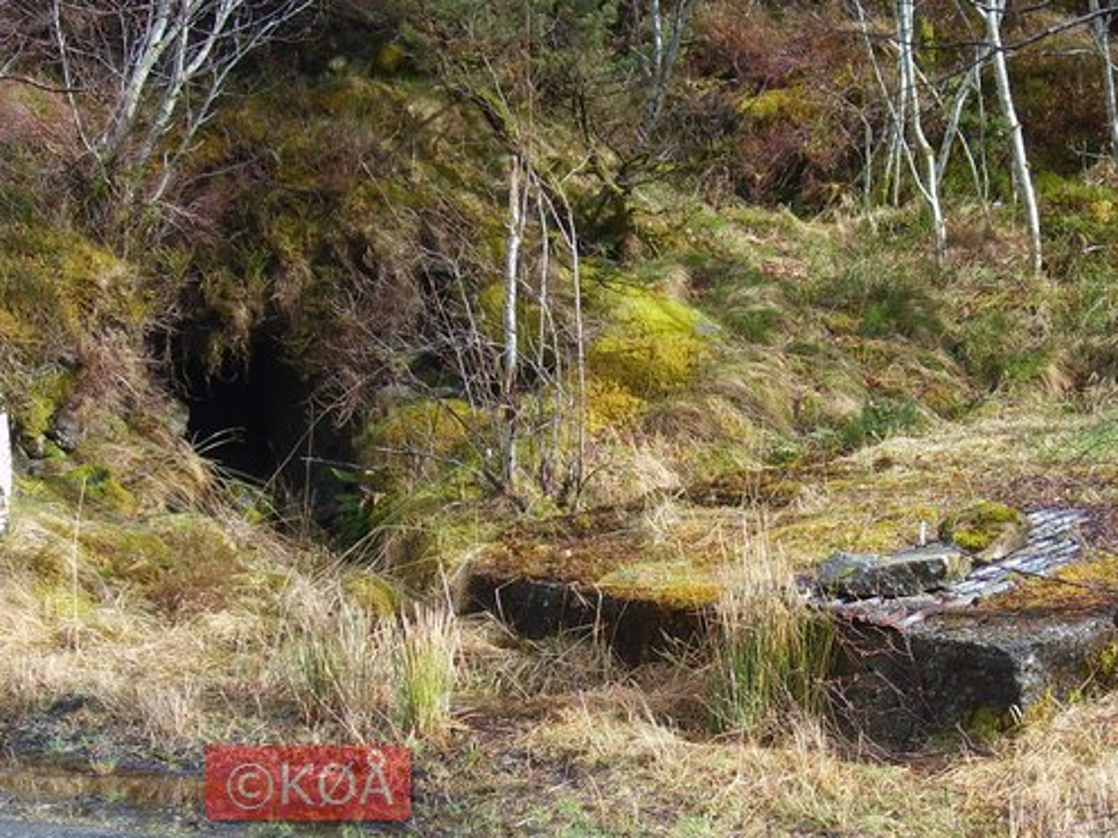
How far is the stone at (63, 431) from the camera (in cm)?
966.4
